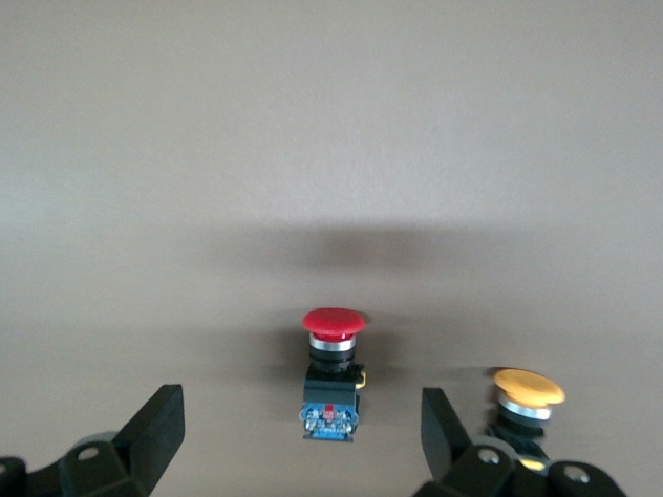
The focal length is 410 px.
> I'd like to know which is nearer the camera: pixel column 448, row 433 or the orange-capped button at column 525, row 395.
pixel column 448, row 433
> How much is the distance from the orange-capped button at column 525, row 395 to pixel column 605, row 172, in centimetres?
14.6
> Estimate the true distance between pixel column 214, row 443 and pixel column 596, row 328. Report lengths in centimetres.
27.1
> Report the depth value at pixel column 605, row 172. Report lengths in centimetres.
24.9
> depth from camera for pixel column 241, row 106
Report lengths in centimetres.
26.5
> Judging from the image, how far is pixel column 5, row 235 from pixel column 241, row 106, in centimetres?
19.5
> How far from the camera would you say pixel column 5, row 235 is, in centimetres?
28.8
